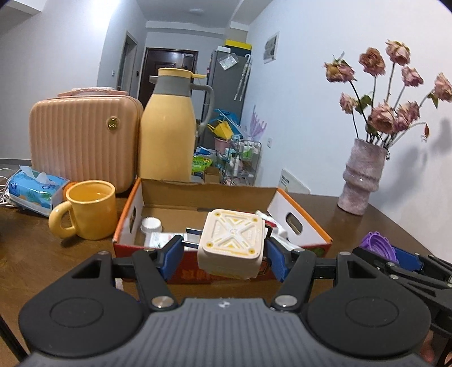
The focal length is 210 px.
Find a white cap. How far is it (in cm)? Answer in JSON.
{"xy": [151, 225], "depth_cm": 36.6}
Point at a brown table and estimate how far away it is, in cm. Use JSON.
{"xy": [367, 225], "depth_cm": 54.3}
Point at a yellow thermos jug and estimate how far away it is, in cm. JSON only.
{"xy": [168, 127], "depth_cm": 43.1}
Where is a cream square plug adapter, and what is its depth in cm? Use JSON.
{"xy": [232, 244], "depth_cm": 12.8}
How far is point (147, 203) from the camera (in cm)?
44.8
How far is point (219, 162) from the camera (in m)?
2.676
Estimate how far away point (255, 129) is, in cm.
231.1
